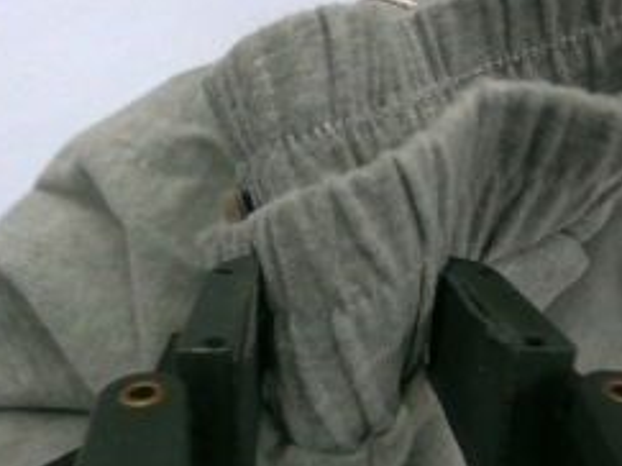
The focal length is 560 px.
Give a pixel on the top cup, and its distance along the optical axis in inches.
can't see any top cup

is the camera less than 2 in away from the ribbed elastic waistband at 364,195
no

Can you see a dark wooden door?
no

